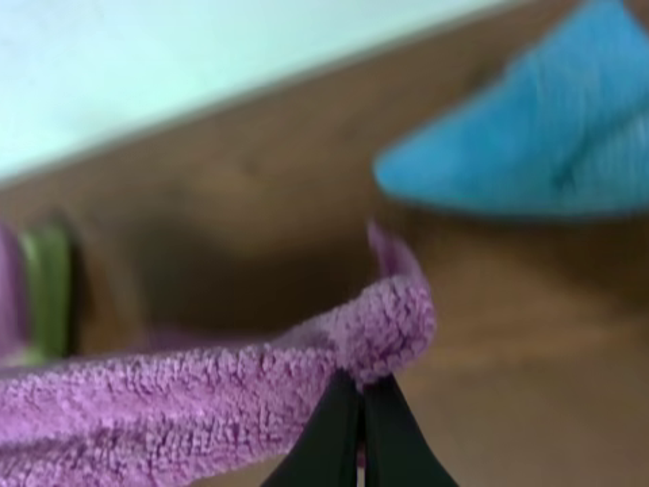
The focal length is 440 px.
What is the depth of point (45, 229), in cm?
49.8
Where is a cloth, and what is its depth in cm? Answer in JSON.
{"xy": [578, 142], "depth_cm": 32.2}
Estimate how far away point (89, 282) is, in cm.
44.8
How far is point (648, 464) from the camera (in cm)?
26.8
